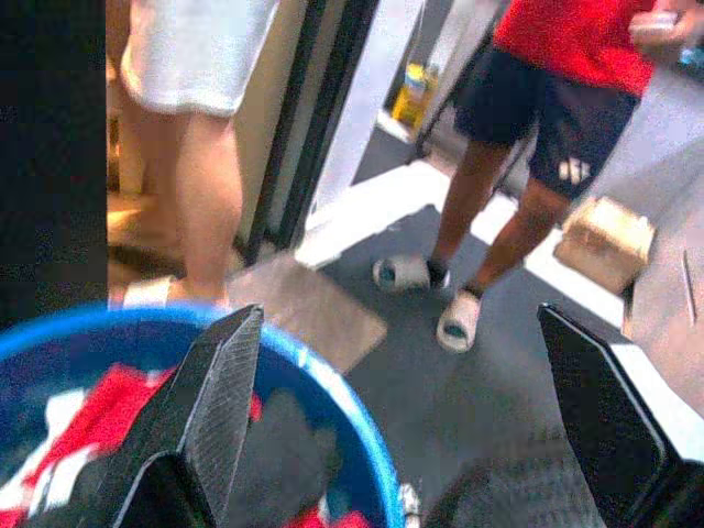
<question>which is deeper the spot at (594, 268) or the spot at (603, 473)</question>
<answer>spot at (594, 268)</answer>
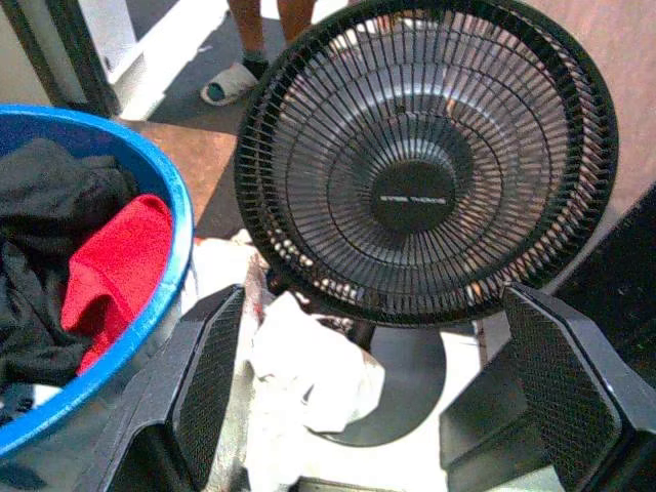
<question>which is deeper the spot at (395, 364) or the spot at (431, 262)</question>
<answer>spot at (395, 364)</answer>
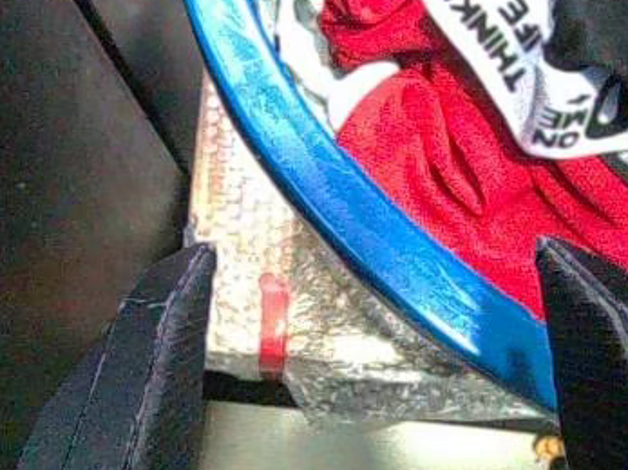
<question>which is deeper the spot at (342, 369) or the spot at (438, 320)</question>
<answer>spot at (342, 369)</answer>
